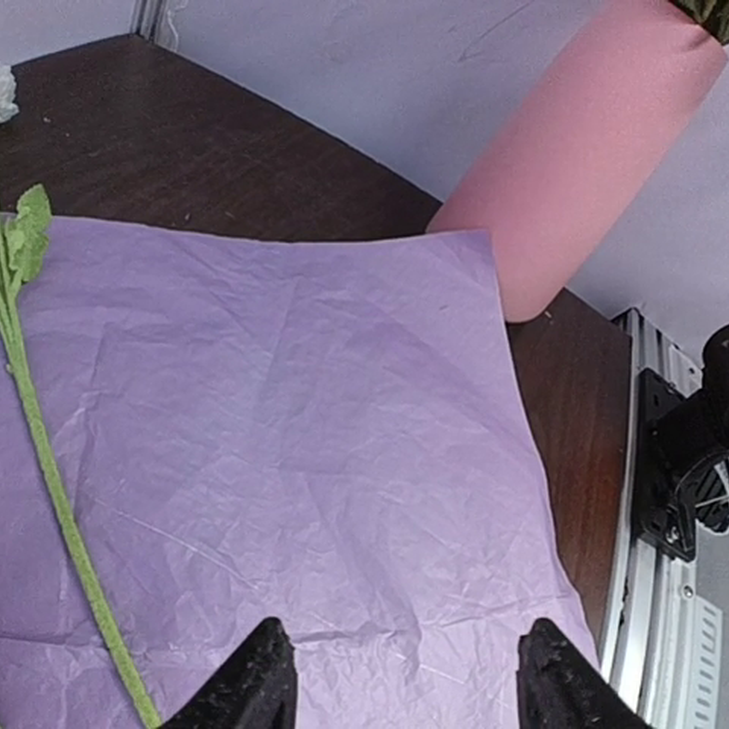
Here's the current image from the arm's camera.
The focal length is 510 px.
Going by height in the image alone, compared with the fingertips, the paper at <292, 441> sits higher.
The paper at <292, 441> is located 18.3 cm from the end effector's fingertips.
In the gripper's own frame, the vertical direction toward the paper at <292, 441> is down.
